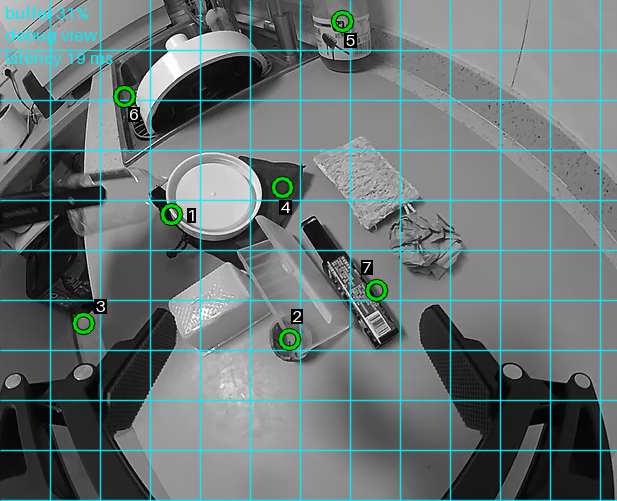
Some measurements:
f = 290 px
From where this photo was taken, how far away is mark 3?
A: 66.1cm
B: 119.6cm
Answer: B
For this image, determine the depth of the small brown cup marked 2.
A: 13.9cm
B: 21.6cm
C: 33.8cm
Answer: B
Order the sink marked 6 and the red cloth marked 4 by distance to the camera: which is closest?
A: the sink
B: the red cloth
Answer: B
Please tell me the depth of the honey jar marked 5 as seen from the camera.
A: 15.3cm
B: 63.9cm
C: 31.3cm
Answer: C
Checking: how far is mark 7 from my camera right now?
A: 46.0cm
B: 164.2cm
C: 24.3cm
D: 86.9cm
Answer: C
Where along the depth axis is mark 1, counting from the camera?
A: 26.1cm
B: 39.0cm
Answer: A
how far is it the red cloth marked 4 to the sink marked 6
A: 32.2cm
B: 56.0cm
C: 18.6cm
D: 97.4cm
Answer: B
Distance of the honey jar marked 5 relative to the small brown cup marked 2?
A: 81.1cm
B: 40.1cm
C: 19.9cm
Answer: B
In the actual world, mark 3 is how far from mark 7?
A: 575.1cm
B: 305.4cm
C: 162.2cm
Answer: C
